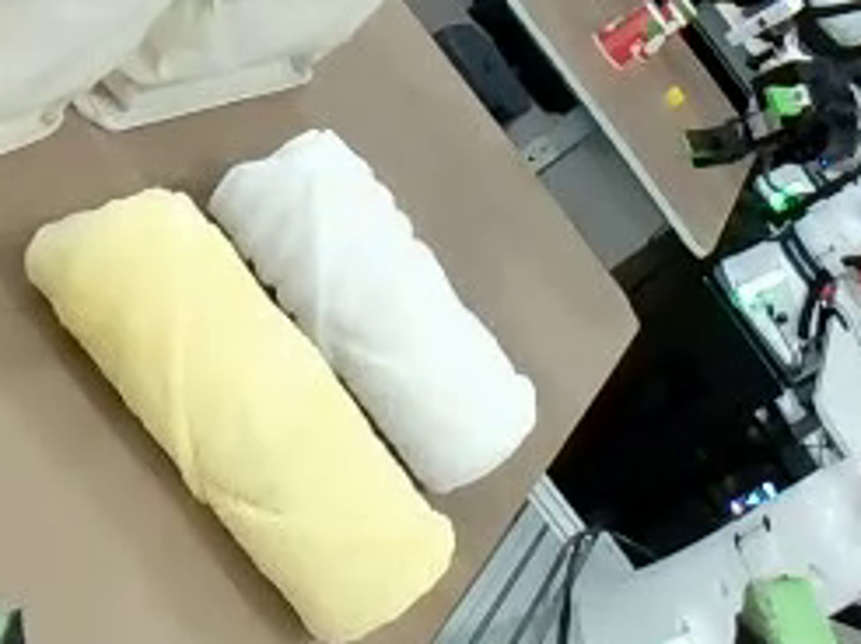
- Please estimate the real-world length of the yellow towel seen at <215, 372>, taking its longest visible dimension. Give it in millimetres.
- 214 mm
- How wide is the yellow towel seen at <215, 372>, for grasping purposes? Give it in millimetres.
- 78 mm
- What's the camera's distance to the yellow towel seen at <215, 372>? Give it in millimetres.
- 527 mm
